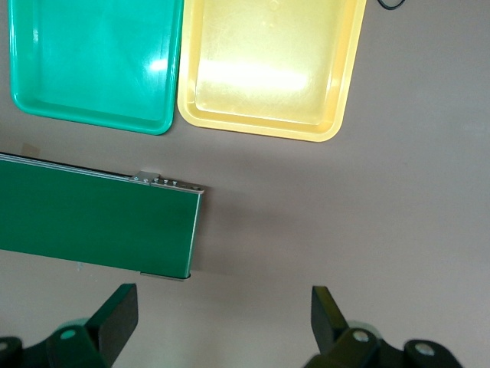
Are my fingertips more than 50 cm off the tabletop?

No

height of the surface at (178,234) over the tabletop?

6.8 cm

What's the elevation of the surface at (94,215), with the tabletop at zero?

7.0 cm

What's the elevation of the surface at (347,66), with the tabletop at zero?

2.6 cm

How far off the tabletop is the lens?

51.2 cm

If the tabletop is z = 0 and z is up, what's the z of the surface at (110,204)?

7.1 cm

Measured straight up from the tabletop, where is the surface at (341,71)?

2.1 cm

